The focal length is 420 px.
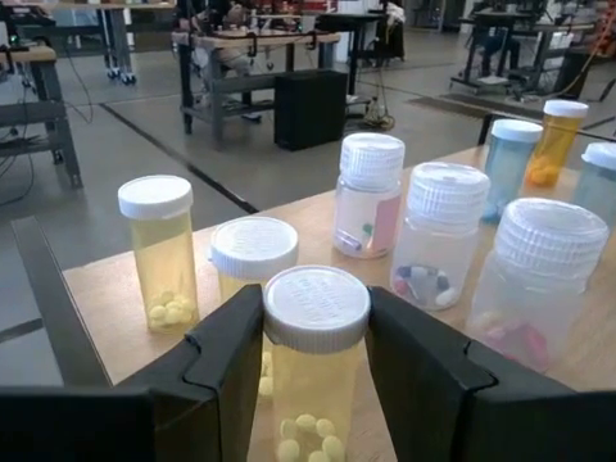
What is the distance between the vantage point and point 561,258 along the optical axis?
146 millimetres

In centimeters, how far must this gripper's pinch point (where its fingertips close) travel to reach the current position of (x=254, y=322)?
2.8

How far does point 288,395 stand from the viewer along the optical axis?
0.358 feet

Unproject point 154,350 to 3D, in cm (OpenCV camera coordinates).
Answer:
(-6.4, 5.0, 16.8)

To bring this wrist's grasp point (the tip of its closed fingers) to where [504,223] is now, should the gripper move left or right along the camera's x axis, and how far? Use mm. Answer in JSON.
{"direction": "right", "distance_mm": 71}

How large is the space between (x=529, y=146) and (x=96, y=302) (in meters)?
0.252

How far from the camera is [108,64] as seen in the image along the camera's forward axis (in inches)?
192.15

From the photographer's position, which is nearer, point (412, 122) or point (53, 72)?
point (53, 72)

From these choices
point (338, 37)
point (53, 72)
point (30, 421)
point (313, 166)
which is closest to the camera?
point (30, 421)

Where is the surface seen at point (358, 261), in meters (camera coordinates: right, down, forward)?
(0.027, 0.016, 0.224)

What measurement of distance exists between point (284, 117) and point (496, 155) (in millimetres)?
3243

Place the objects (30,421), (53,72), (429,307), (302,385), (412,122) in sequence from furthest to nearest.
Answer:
(412,122) > (53,72) > (429,307) > (302,385) > (30,421)

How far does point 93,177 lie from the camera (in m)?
2.677

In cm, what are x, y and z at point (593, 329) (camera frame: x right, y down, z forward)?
(12.5, 4.3, 18.8)

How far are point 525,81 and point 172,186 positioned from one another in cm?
568.1

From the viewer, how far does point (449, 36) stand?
18.782ft

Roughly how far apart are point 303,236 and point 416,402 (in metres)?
0.171

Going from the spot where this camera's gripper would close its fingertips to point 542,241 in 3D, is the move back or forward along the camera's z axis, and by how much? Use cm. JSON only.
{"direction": "forward", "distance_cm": 3.8}

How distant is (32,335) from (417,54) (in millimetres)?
5717

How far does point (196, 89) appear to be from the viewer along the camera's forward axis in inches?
145.54

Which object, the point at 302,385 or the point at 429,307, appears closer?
the point at 302,385

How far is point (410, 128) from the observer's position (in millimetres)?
3950

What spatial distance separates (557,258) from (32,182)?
3.042m

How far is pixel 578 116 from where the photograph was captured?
0.308 m

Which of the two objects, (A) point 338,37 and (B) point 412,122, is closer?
(A) point 338,37

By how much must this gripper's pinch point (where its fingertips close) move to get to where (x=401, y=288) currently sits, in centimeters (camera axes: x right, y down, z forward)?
(4.0, 0.7, 8.9)

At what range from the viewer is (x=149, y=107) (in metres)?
4.207
